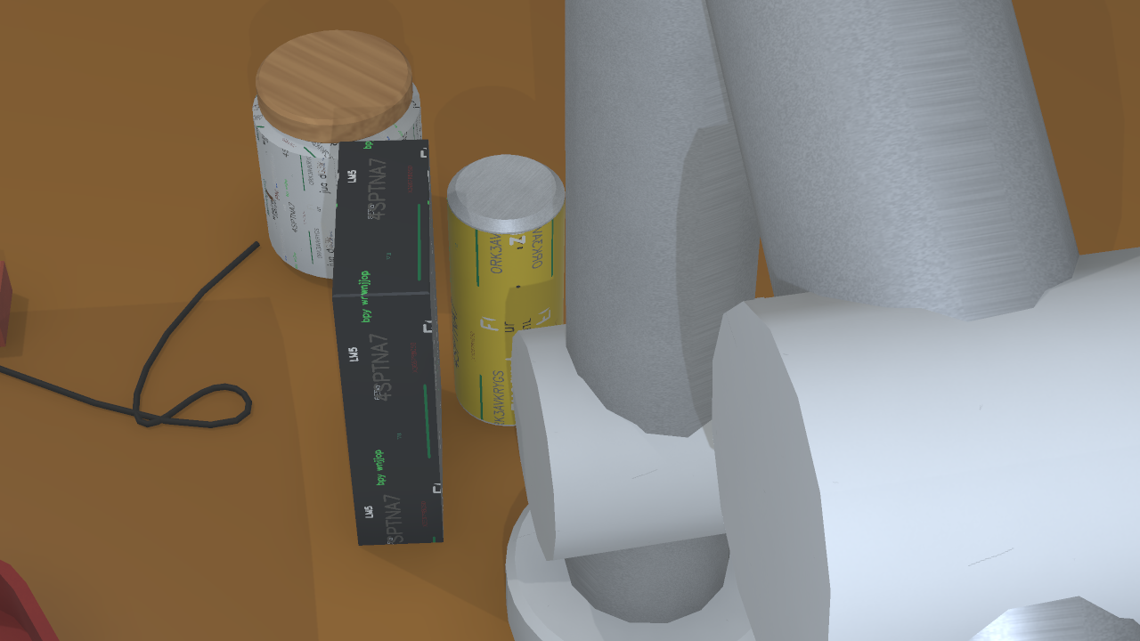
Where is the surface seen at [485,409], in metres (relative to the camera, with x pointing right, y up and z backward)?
(-0.041, -0.043, -0.885)

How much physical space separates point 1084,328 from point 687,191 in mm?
235

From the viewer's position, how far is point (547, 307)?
0.846 meters

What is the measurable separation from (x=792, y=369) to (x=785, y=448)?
0.064 ft

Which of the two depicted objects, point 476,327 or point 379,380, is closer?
point 379,380

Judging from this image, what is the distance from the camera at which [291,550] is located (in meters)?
0.840

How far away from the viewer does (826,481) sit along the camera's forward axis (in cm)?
37.7

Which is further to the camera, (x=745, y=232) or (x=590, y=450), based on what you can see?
(x=590, y=450)

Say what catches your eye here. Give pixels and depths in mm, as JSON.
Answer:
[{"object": "jar", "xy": [310, 125], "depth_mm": 894}, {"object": "can", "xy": [501, 272], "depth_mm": 819}]

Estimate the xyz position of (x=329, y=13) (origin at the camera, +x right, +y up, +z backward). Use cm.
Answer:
(-15.0, 19.1, -114.1)

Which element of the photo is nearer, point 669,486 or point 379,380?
point 669,486

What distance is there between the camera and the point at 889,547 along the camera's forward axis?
38.0 centimetres

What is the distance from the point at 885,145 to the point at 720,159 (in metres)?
0.205

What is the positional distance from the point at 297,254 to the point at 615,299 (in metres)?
0.343

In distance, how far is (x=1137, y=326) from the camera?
40.0 centimetres

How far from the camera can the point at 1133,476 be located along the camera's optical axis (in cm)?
38.8

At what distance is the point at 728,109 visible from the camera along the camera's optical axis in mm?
602

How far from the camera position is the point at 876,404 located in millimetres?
384
